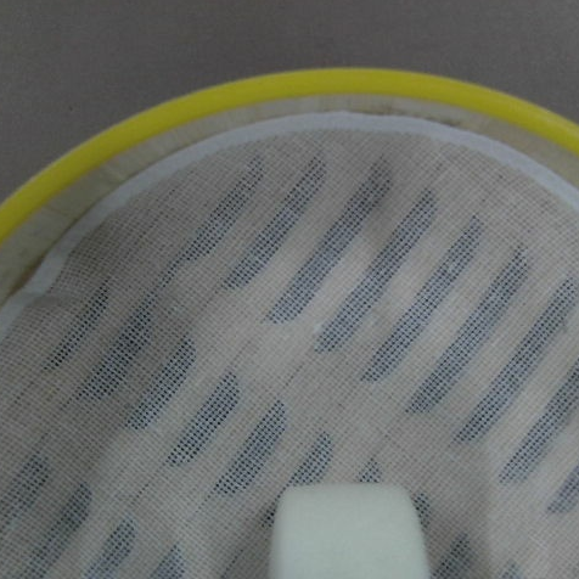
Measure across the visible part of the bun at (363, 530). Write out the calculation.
Real span ≈ 3.3 cm
Opposite edges: (273, 530), (421, 530)
Span in the image = 421 - 273 = 148 px
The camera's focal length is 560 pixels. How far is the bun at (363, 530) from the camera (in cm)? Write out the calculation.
Distance from the camera = focal length × real span / span in the image = 560 × 3.3 / 148 = 12.5 cm
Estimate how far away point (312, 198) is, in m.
0.168
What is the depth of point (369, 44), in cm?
19.1
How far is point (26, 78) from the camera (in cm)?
19.4
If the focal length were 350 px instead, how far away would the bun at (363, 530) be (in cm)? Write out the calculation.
Distance from the camera = focal length × real span / span in the image = 350 × 3.3 / 148 = 7.8 cm
